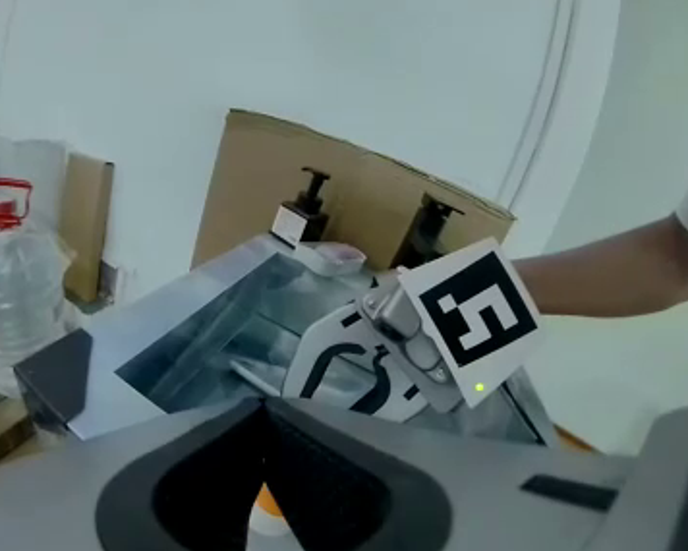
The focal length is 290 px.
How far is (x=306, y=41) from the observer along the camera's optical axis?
0.487 meters

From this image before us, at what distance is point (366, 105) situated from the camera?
522mm

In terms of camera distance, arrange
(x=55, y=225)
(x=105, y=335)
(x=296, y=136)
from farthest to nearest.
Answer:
(x=55, y=225) → (x=296, y=136) → (x=105, y=335)

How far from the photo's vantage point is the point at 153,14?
46.7cm

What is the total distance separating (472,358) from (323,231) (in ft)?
1.302

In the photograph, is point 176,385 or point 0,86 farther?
point 0,86

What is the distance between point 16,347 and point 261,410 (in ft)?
2.541

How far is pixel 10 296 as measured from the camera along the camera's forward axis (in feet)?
1.152

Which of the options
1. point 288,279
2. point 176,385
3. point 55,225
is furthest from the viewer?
point 55,225

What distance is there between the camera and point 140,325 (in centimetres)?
20.3

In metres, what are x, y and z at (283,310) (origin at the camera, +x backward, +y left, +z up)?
(-0.501, 0.104, -0.062)

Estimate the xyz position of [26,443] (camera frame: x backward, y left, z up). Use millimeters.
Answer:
(-419, 788, -487)

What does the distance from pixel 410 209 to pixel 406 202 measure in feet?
0.052

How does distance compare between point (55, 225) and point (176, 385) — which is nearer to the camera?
point (176, 385)

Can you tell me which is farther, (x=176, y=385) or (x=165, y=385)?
(x=176, y=385)

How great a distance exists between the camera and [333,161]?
546mm

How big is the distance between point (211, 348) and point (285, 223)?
9.79 inches

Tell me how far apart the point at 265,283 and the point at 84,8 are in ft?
3.452

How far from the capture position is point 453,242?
21.98 inches

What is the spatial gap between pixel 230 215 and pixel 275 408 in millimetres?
585

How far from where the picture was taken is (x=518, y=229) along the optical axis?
21.56 inches

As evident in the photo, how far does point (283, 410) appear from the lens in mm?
100

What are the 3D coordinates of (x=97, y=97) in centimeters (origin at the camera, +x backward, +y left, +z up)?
(-55.1, 67.7, 52.6)
